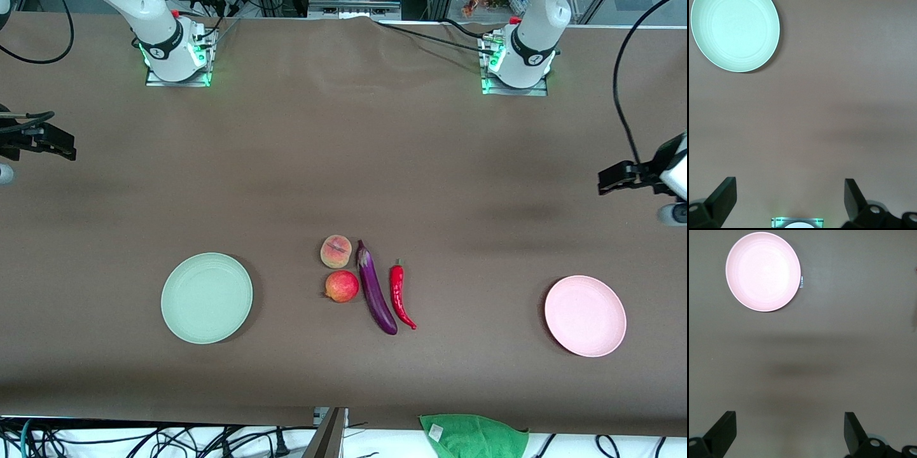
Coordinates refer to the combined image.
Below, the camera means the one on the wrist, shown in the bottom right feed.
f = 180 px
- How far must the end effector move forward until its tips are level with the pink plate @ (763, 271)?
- Around 35.9 centimeters.
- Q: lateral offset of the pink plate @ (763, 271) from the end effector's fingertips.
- 9.8 centimeters left.
